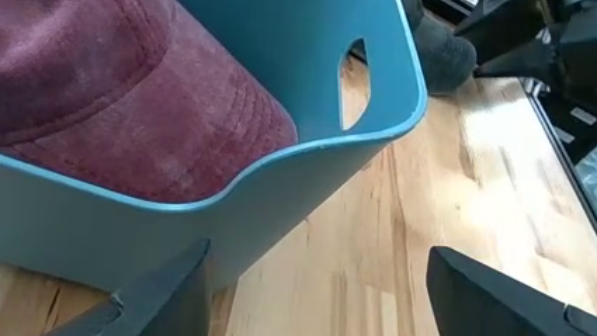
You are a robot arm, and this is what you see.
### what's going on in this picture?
a maroon cap sits in a blue-grey plastic bin on a light wood surface, with the gripper's dark fingers at the bottom edge and some black equipment in the top right.

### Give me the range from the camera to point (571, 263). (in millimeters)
Roughly 351 mm.

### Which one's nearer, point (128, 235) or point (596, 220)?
Point (128, 235).

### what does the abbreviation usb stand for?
universal serial bus

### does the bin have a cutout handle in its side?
yes, there's a rounded handle hole in it.

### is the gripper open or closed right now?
it's open.

